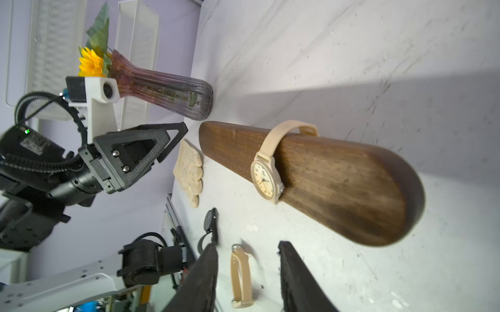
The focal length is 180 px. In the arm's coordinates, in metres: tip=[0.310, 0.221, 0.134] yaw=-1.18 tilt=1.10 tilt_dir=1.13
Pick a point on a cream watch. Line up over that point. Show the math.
Cream watch: pixel (269, 186)
Where the gripper would land: (349, 231)
Offset right in the picture ≈ -0.013 m
Offset up in the picture ≈ 0.036 m
Picture right, in the arm's axes = (cos(yaw), sin(yaw)) = (cos(-1.18), sin(-1.18)) = (0.381, -0.925)
Picture up, in the arm's axes = (-sin(yaw), cos(yaw)) = (0.925, 0.381)
Move = offset right * picture right + offset up * picture up = -0.013 * (0.381, -0.925) + 0.036 * (0.925, 0.381) = (0.028, 0.026) m
Goal = tip + move = (0.310, 0.221) + (0.028, 0.026) = (0.338, 0.247) m
Distance to move = sqrt(0.028^2 + 0.026^2) = 0.038 m
Already lined up (within 0.02 m)? 0.038 >= 0.02, so no
